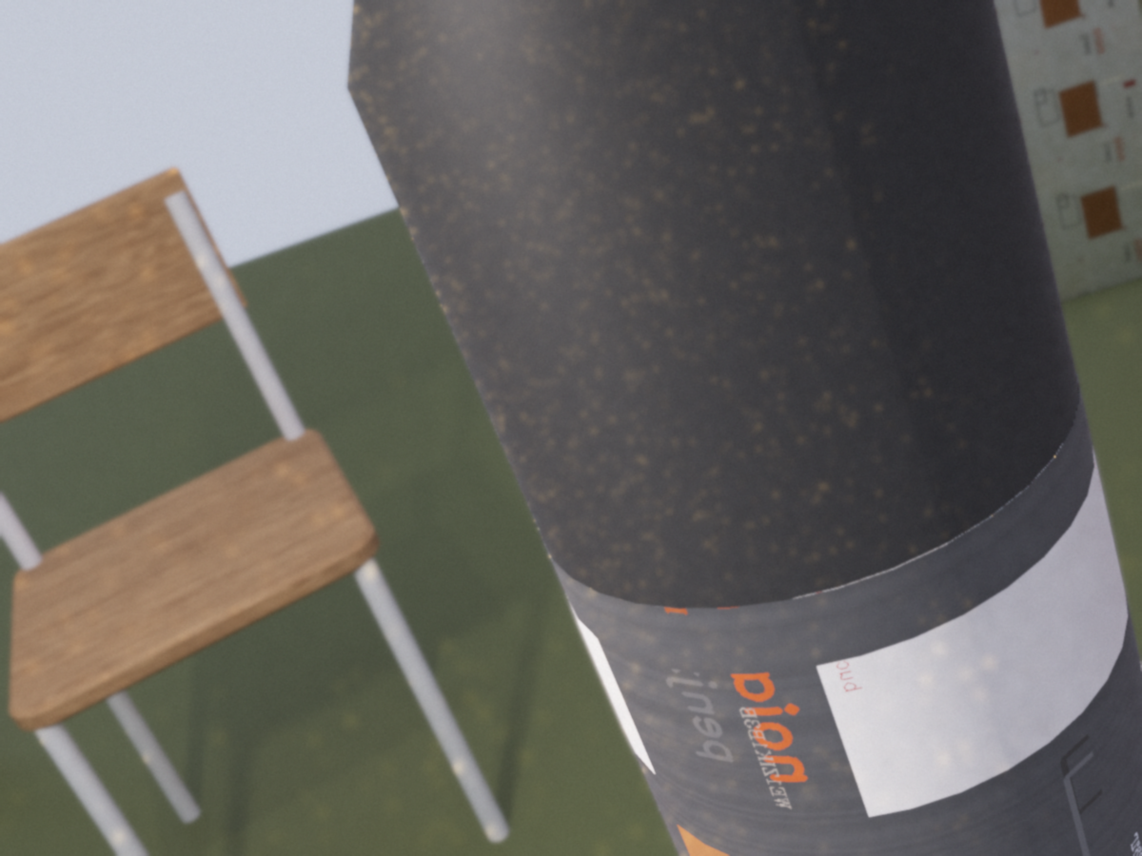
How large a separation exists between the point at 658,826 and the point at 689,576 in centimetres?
157.5

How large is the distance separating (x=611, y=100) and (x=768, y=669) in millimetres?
83

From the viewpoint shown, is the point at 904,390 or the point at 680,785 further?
the point at 680,785

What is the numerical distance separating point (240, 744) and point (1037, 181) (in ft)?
5.206

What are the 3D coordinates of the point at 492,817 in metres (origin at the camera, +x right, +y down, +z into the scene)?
(-0.098, 0.485, 1.759)

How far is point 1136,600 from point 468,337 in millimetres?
1719

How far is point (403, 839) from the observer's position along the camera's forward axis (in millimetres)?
1842

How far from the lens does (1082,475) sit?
20.6 cm

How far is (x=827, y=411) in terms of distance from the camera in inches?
7.00

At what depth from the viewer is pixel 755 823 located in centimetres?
21.7

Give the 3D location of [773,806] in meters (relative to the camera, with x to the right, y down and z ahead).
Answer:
(0.030, 0.057, 0.212)

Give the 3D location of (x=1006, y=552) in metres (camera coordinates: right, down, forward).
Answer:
(0.060, 0.017, 0.194)

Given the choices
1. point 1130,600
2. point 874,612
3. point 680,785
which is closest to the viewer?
point 874,612

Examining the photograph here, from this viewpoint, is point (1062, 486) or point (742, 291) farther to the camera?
point (1062, 486)

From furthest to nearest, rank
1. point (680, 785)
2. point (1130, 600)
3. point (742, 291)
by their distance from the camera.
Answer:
point (1130, 600) → point (680, 785) → point (742, 291)

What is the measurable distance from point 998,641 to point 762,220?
7.3 cm

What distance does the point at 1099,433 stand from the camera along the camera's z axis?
2086 mm

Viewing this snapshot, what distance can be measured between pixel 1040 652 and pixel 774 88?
9.4 cm

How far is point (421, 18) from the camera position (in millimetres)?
170

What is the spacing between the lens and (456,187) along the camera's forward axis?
0.176 m

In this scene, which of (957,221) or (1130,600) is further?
(1130,600)

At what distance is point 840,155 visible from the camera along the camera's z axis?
0.543 feet

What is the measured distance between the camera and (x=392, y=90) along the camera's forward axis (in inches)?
6.91
